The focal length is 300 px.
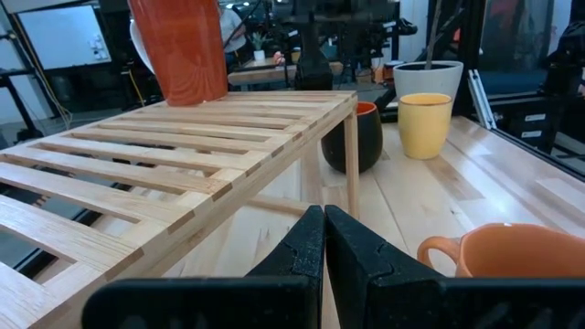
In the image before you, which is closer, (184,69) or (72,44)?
(184,69)

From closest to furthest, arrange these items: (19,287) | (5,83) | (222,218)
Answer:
(19,287)
(222,218)
(5,83)

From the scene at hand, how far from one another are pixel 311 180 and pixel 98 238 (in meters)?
0.42

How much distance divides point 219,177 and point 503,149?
23.21 inches

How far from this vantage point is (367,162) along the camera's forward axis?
501 millimetres

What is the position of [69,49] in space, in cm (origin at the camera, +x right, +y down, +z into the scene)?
(-336.4, -174.6, 436.5)

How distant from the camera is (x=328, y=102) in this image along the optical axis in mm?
287

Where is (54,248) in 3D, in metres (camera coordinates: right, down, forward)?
(-0.088, 0.030, 0.107)

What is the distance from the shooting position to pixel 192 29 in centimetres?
31.3

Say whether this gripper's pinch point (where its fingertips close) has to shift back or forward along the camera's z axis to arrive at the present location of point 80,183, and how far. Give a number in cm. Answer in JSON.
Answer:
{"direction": "forward", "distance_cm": 4.7}

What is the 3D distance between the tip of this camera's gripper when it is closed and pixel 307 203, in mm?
330

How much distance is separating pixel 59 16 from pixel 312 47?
18.175 feet

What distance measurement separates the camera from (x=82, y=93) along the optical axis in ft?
14.43

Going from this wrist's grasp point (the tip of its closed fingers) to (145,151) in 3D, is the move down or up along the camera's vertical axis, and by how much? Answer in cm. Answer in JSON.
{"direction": "up", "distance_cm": 2.9}

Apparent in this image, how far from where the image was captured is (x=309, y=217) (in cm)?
9.3

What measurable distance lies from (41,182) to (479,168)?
55.9cm

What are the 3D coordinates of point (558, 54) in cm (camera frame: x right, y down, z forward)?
(62.9, -26.9, 70.0)

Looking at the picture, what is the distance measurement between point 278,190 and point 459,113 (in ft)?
1.78

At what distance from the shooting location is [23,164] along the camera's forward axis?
0.664 ft

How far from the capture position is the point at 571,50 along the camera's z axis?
26.57 inches

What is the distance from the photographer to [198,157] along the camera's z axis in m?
0.18

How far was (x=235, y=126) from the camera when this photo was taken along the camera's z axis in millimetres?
239

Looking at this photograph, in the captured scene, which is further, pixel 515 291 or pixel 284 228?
pixel 284 228

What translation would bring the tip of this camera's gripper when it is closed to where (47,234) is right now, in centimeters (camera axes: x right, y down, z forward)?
(-10.8, 0.8, 0.6)

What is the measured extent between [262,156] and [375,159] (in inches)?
14.68

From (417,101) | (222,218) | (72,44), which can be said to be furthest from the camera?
(72,44)
